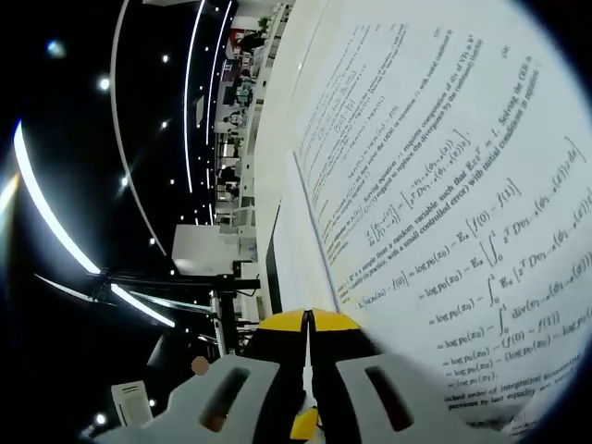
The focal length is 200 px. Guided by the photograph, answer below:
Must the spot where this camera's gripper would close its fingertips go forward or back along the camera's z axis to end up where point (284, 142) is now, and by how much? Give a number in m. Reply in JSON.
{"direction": "forward", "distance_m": 0.165}

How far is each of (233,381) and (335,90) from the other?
167 mm

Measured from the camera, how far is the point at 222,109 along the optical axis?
480.2 cm

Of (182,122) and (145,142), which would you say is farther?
(182,122)

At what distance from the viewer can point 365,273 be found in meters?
0.084

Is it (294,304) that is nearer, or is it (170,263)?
(294,304)

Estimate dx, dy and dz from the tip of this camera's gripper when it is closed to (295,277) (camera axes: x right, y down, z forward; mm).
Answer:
(-13, -7, 77)

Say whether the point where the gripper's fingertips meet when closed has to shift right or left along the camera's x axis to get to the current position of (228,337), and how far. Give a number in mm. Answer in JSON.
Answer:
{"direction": "left", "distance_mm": 199}

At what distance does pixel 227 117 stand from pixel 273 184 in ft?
19.582

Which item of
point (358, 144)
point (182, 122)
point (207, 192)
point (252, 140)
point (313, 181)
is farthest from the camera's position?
point (207, 192)

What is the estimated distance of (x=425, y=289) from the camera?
5.3 centimetres

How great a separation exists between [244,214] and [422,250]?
3.222 metres

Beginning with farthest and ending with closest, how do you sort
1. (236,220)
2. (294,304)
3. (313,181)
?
1. (236,220)
2. (294,304)
3. (313,181)

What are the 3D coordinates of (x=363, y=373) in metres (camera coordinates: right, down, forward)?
(0.020, 0.049, 0.049)

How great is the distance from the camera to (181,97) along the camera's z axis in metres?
3.288

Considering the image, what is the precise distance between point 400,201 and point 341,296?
6.3 centimetres

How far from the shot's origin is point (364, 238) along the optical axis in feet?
0.284

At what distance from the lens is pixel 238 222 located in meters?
3.231

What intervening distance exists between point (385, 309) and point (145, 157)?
439.7 cm

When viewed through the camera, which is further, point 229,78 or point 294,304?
point 229,78

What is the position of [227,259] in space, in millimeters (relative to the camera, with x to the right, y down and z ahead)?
(-1701, 739, 4059)

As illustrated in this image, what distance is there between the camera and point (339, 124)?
0.109 m

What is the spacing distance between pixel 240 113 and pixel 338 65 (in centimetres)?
602.4

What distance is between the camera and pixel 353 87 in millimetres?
92

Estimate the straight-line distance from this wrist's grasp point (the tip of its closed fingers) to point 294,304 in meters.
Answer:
0.087

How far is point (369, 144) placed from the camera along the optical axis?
0.083m

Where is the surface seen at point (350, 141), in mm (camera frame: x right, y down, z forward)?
(26, -47, 99)
